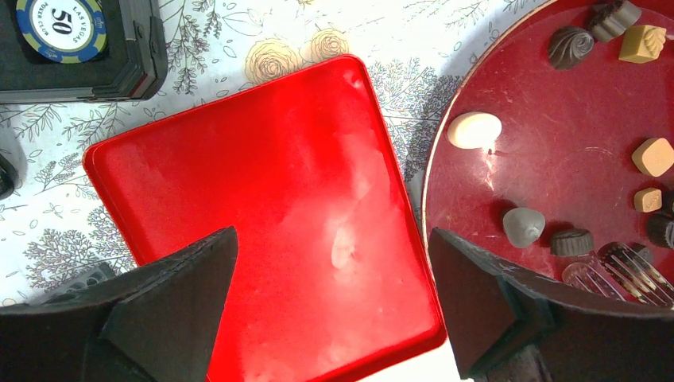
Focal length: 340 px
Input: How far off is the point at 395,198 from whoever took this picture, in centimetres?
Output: Approximately 26.6 centimetres.
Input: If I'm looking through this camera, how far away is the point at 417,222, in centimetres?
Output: Close to 27.4 centimetres.
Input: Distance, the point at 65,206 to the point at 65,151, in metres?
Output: Approximately 0.039 metres.
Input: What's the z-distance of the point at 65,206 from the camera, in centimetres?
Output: Roughly 23.7 centimetres.
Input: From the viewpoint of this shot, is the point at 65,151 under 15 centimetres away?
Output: No
